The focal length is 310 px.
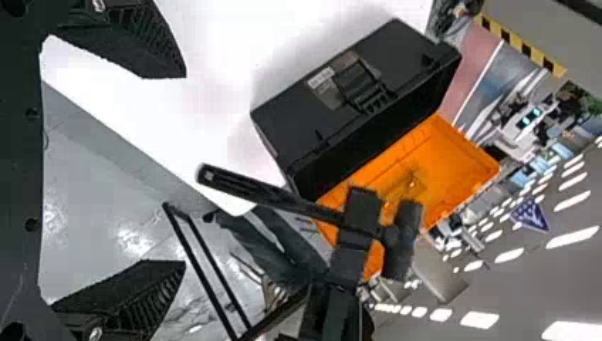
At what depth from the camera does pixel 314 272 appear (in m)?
2.168

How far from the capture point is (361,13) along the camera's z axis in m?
0.507

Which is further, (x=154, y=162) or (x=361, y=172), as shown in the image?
(x=154, y=162)

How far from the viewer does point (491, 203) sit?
9.029m

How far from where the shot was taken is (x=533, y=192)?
338.64 inches

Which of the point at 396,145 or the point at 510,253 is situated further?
the point at 510,253

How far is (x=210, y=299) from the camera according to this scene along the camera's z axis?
1.634 metres

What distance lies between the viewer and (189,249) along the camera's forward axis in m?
1.745

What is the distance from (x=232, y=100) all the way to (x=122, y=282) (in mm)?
355

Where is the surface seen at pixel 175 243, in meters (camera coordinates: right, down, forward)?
(-0.968, 0.574, 2.362)

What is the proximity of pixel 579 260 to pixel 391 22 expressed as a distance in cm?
650.4

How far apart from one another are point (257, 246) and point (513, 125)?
633.5cm

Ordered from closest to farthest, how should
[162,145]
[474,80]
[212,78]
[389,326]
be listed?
[212,78] → [162,145] → [474,80] → [389,326]

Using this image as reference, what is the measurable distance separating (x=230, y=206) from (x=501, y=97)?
19.976 feet

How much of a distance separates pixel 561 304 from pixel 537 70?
392.1 cm

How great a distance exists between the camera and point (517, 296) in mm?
5466

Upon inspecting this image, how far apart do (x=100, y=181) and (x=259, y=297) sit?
185.01 inches

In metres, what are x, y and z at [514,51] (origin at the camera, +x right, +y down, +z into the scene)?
(2.726, -1.500, 3.894)

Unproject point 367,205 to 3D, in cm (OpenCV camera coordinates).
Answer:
(5.2, 2.9, 24.5)

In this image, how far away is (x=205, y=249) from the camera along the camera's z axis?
205.9 cm

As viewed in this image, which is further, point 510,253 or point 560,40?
point 510,253

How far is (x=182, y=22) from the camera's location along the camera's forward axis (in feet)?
1.121

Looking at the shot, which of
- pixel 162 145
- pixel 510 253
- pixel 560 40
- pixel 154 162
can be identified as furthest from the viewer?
pixel 510 253
